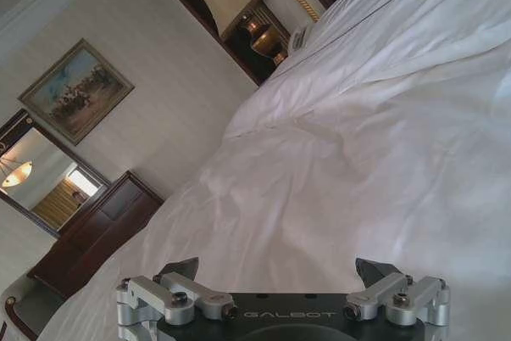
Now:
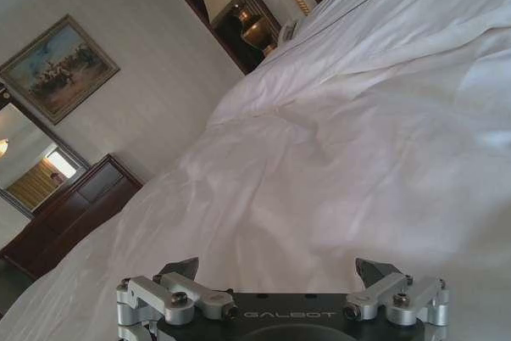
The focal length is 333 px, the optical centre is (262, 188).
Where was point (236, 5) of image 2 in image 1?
[245, 17]
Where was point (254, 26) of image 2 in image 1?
[263, 36]
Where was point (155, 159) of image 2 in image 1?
[173, 172]
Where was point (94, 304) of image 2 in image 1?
hidden
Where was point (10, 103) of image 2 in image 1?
[33, 128]
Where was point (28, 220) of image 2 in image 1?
[54, 239]
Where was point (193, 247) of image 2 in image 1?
[225, 266]
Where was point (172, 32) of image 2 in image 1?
[183, 47]
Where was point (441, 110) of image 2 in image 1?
[477, 121]
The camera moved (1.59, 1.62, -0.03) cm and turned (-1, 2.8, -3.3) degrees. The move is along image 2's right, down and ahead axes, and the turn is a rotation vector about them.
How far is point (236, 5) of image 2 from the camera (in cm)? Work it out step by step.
Match in image 1: (245, 17)
Lens distortion: small
Corrected for the turn = (245, 17) rotated by (1, -2.8, 3.3) degrees = (239, 8)
Shift in x = 239 - 236 = 3 px, too small to triangulate
Depth by eye ≈ 221.7 cm
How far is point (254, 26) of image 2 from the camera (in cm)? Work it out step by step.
Match in image 1: (263, 36)
Lens distortion: small
Corrected for the turn = (263, 36) rotated by (1, -2.8, 3.3) degrees = (256, 29)
Shift in y = 29 - 26 = 3 px, too small to triangulate
Depth by eye ≈ 222.7 cm
